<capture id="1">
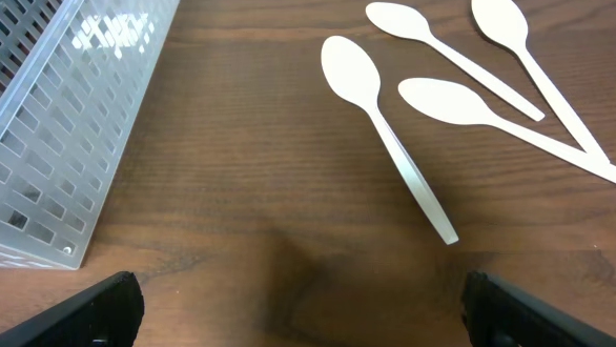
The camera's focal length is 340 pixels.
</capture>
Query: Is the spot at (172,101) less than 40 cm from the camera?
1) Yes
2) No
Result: 1
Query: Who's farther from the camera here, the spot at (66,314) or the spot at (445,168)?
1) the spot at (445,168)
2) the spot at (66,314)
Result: 1
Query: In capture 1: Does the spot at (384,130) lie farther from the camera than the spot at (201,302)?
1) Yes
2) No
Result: 1
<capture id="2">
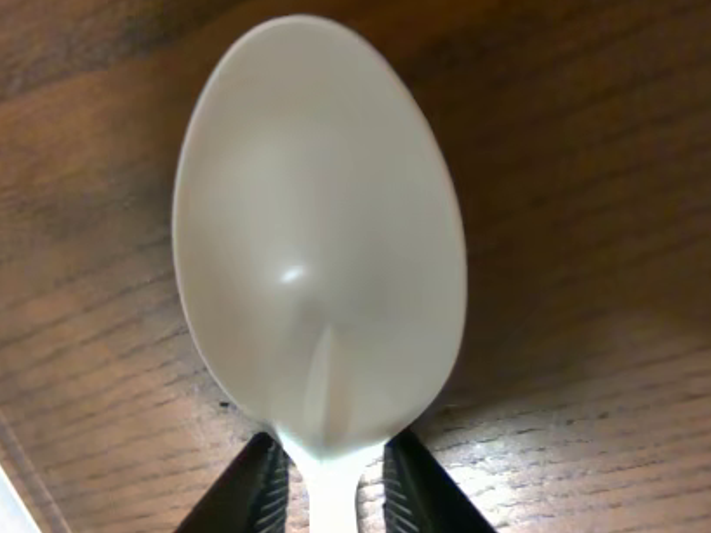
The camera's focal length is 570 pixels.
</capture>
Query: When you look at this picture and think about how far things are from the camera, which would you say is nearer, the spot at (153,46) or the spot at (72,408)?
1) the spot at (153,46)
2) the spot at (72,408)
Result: 1
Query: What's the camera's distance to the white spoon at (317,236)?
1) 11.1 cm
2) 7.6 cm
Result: 2
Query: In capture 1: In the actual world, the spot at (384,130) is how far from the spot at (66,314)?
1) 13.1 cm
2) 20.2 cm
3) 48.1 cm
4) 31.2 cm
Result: 2
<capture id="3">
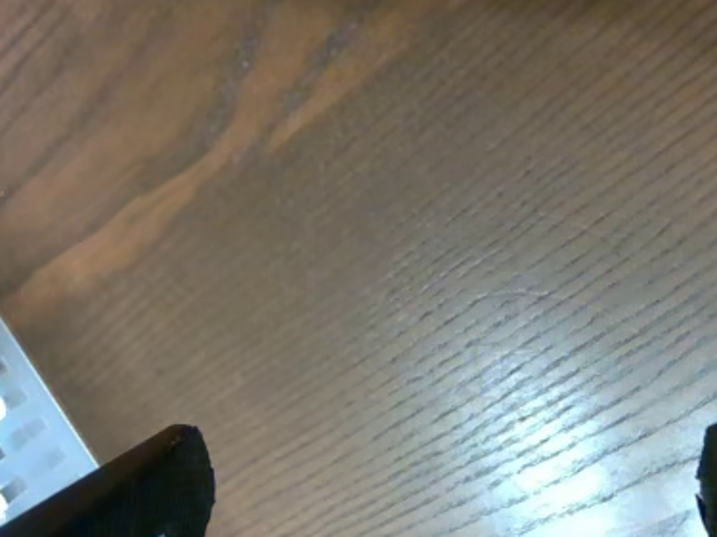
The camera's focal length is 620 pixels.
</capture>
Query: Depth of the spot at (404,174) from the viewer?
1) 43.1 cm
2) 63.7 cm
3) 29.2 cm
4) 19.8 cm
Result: 4
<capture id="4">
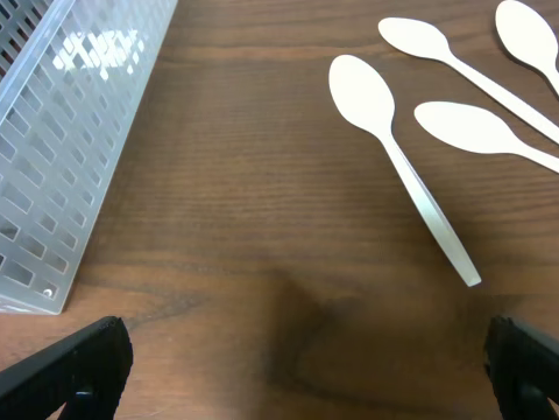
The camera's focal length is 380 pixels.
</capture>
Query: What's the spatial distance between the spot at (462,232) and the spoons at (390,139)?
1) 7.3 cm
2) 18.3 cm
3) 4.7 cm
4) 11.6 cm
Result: 1
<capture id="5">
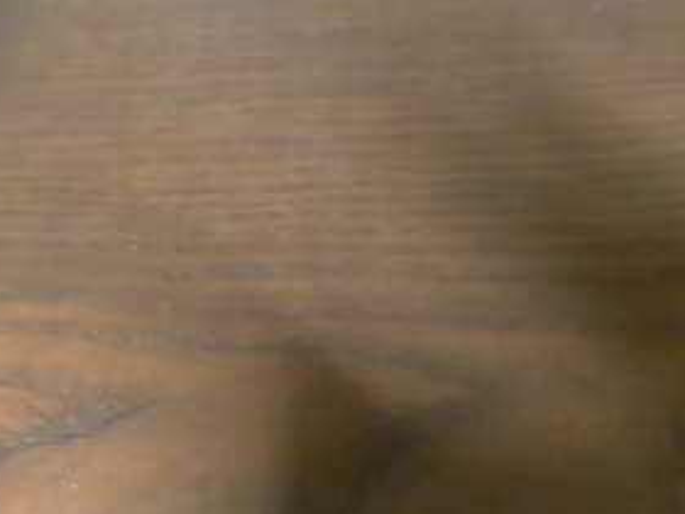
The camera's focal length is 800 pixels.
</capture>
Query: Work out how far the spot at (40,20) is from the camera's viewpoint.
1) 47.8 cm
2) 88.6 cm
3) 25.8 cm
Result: 3
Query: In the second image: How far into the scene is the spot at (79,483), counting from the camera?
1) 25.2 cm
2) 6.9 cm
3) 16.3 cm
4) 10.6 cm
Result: 4
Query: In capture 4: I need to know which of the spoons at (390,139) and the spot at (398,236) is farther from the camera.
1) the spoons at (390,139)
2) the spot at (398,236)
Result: 1
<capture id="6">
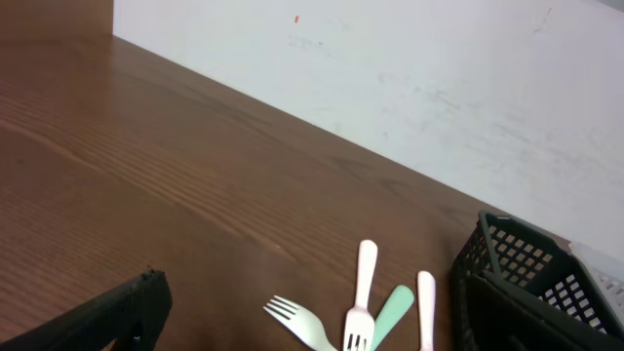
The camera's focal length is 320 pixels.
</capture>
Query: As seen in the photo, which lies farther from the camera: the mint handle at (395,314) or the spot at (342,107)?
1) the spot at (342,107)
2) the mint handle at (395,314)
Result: 1
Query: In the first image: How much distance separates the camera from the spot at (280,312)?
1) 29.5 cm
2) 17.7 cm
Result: 2
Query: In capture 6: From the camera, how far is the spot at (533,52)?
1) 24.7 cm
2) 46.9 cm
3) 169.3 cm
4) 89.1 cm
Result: 2
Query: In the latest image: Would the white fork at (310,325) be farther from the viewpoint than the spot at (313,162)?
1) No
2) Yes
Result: 1
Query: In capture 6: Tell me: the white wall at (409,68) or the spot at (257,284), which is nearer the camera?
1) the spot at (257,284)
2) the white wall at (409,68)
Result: 1
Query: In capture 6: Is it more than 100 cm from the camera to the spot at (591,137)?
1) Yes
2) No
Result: 2
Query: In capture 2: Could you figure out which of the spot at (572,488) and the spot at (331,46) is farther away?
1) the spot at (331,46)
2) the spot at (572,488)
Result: 2
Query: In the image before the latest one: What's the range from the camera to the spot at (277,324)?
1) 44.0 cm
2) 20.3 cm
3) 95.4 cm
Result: 2
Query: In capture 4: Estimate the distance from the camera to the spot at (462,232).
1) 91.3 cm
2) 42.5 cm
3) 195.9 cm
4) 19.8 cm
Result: 4
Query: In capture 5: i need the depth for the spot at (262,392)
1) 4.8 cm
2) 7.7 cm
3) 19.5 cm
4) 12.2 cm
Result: 3
